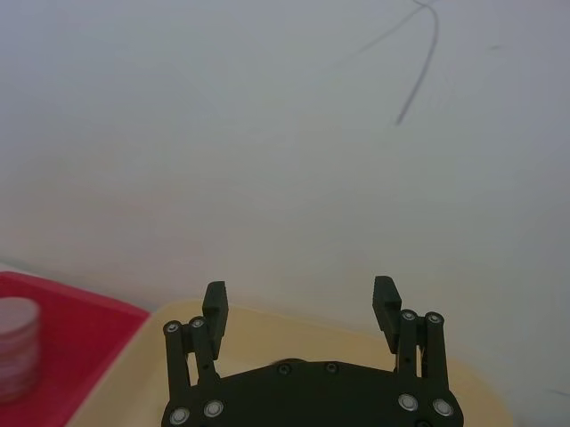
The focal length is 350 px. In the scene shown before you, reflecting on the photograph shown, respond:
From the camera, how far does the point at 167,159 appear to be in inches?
15.66

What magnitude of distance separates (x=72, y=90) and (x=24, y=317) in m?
0.24

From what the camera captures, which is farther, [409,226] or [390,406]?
[409,226]

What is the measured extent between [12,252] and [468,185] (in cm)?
59.1

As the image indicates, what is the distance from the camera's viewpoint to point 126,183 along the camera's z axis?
0.42 meters

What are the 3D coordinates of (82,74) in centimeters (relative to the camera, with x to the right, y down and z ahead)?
(-22.3, -15.3, 37.9)

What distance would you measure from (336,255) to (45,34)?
0.40m

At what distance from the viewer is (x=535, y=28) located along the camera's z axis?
28.7 centimetres

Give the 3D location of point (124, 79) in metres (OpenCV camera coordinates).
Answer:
(-0.174, -0.144, 0.373)

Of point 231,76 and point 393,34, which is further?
point 231,76

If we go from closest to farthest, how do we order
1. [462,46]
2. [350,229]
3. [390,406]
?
[390,406], [462,46], [350,229]

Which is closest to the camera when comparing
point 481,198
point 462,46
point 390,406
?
point 390,406

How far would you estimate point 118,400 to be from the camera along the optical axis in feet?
0.97

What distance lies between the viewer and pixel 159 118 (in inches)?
15.06

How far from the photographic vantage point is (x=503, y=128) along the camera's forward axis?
1.041 ft

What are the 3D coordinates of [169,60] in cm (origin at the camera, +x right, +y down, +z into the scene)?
(-12.1, -15.8, 36.0)

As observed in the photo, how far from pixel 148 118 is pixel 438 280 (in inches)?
14.36

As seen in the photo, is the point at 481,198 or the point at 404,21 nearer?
the point at 404,21

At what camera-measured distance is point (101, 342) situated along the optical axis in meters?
0.37

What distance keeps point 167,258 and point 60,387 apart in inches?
6.71

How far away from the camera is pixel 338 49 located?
0.32m

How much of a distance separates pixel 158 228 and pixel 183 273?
6.7cm

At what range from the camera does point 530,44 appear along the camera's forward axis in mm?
291
